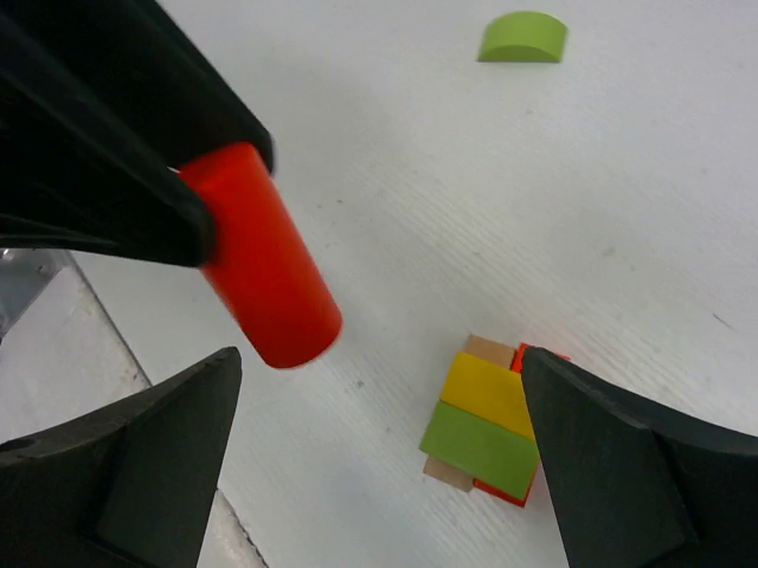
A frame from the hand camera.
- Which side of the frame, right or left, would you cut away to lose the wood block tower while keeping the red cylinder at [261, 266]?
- right
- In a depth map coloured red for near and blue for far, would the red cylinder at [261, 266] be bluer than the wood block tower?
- no
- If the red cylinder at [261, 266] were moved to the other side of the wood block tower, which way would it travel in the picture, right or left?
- right
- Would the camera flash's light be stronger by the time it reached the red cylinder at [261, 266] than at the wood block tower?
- yes
